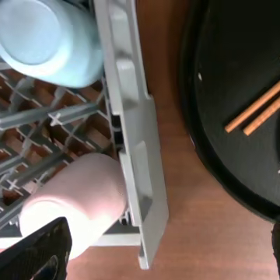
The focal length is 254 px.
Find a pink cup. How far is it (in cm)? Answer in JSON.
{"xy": [75, 204], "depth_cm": 18.5}
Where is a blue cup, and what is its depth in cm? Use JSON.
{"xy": [40, 39], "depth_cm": 17.2}
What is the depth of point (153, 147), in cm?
26.9
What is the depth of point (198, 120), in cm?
28.2
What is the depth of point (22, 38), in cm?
17.1
